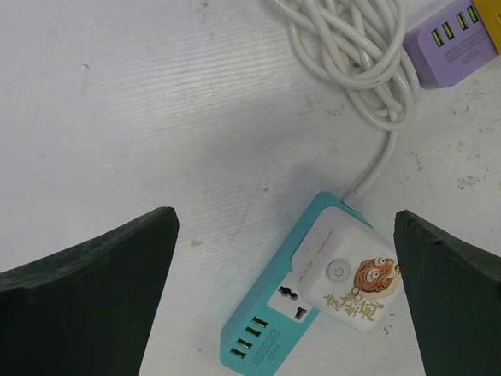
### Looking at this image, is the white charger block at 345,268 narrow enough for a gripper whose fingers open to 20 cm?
Yes.

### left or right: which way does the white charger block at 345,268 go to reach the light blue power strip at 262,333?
Left.

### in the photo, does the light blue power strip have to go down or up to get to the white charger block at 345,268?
Up.

